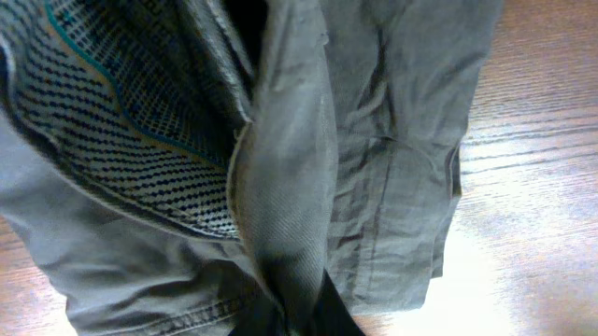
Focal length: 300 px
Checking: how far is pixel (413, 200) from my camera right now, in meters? 0.21 m
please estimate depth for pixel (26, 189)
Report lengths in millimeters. 173 mm
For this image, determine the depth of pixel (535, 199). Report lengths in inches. 9 in
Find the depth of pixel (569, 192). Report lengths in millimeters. 228 mm
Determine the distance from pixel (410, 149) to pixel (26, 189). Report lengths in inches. 9 in
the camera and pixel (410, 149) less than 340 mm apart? yes
